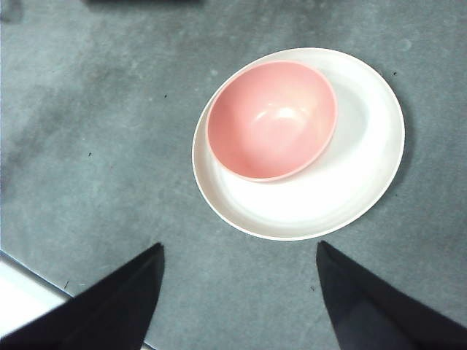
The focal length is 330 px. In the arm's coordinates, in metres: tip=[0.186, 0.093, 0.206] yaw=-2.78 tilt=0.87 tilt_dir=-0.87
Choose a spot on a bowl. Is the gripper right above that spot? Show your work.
Bowl: pixel (271, 120)
Spot straight below the gripper: (317, 296)
Gap right in the image ≈ -0.030 m
Gap up in the image ≈ 0.177 m
Image right, in the arm's axes = (cos(yaw), sin(yaw)) = (cos(-2.78), sin(-2.78)) = (-0.935, -0.354)
Image up, in the arm's axes = (-sin(yaw), cos(yaw)) = (0.354, -0.935)
Move = gap right × image right + gap up × image up = -0.030 × (-0.935, -0.354) + 0.177 × (0.354, -0.935) = (0.091, -0.155) m
Target = tip + move = (0.186, 0.093) + (0.091, -0.155) = (0.277, -0.062) m
Length of the move = √(0.091² + (-0.155)²) = 0.180 m
Lined up (within 0.02 m)? 0.180 ≥ 0.02, so no
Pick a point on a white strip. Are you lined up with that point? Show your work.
White strip: pixel (22, 299)
Spot straight below the gripper: (317, 296)
Gap right in the image ≈ -0.325 m
Gap up in the image ≈ 0.001 m
Image right, in the arm's axes = (cos(yaw), sin(yaw)) = (cos(-2.78), sin(-2.78)) = (-0.935, -0.354)
Image up, in the arm's axes = (-sin(yaw), cos(yaw)) = (0.354, -0.935)
Move = gap right × image right + gap up × image up = -0.325 × (-0.935, -0.354) + 0.001 × (0.354, -0.935) = (0.304, 0.114) m
Target = tip + move = (0.186, 0.093) + (0.304, 0.114) = (0.490, 0.207) m
Length of the move = √(0.304² + 0.114²) = 0.325 m
Lined up (within 0.02 m)? 0.325 ≥ 0.02, so no
